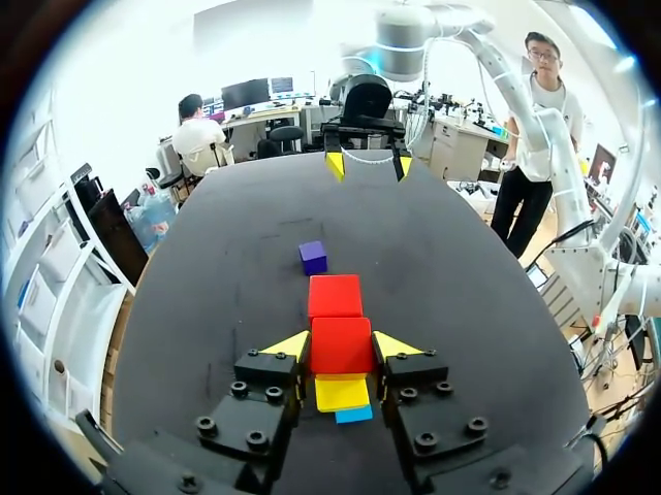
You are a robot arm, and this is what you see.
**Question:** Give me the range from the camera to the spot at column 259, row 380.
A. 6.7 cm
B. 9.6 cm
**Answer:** A

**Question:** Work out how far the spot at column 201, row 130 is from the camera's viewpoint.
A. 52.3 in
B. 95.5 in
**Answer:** A

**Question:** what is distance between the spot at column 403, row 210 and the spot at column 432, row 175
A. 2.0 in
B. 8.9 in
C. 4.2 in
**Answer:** B

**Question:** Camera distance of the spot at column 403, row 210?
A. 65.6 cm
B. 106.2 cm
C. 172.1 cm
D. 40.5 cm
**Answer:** D

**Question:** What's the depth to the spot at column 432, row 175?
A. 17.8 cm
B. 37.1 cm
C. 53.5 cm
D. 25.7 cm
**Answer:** C

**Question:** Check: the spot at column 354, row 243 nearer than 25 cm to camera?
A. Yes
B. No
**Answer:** B

